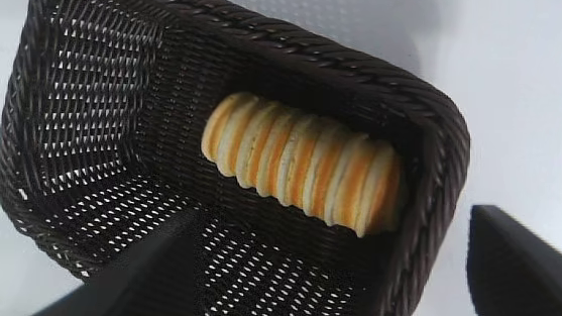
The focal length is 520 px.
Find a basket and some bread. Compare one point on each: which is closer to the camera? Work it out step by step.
Basket: at (90, 84), depth: about 35.2 cm
Bread: at (301, 162), depth: about 29.9 cm
Comparison: 29.9 < 35.2
Closer: bread
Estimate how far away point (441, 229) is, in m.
0.222
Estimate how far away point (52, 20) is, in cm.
31.5
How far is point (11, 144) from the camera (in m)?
0.324
